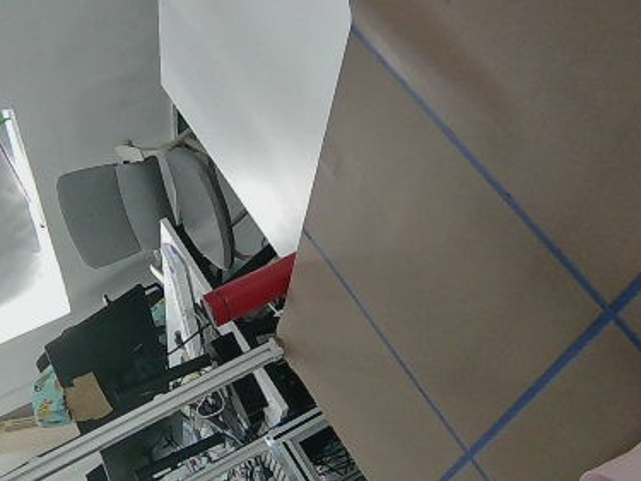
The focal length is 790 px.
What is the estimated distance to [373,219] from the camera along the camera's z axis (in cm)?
100.5

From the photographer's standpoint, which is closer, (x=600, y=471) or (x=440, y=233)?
(x=600, y=471)

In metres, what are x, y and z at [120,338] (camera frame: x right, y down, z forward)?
(-0.589, 0.288, 2.287)

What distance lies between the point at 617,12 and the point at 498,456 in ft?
1.911

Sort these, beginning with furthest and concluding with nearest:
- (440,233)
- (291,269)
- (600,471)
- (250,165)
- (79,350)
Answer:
1. (79,350)
2. (250,165)
3. (291,269)
4. (440,233)
5. (600,471)

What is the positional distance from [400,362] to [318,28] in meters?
0.484

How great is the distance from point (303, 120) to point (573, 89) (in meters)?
0.683

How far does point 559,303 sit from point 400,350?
14.02 inches

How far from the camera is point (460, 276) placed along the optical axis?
2.928ft

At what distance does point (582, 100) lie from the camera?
0.643m

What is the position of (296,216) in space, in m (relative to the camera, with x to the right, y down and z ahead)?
(-0.045, -0.044, 1.469)

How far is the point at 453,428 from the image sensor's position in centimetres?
105.8

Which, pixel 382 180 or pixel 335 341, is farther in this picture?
pixel 335 341

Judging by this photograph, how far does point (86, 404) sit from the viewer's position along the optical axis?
2.200 m

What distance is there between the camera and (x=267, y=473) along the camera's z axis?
2154 millimetres

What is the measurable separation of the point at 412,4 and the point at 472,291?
12.38 inches

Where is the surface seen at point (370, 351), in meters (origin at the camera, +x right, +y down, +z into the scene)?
(0.072, 0.164, 1.177)

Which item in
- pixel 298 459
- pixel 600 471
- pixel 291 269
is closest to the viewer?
pixel 600 471

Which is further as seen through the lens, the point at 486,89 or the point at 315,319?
the point at 315,319

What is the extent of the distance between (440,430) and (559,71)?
0.590m

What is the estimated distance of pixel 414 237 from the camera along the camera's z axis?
94.3cm

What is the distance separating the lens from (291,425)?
6.703ft

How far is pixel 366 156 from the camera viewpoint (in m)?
0.958
